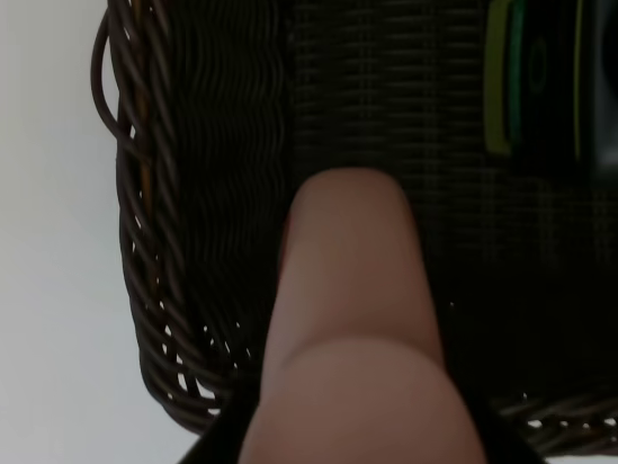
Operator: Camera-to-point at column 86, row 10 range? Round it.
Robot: Around 10 inches.
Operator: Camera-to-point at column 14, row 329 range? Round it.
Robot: Around 10 inches.
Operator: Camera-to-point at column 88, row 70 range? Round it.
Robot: Around 10 inches.
